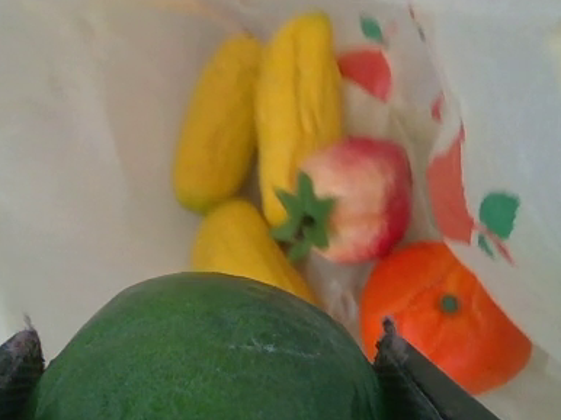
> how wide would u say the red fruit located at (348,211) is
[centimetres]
around 5.9cm
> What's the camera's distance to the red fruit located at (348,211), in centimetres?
around 26.3cm
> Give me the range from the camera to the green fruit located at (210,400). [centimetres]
around 7.3cm
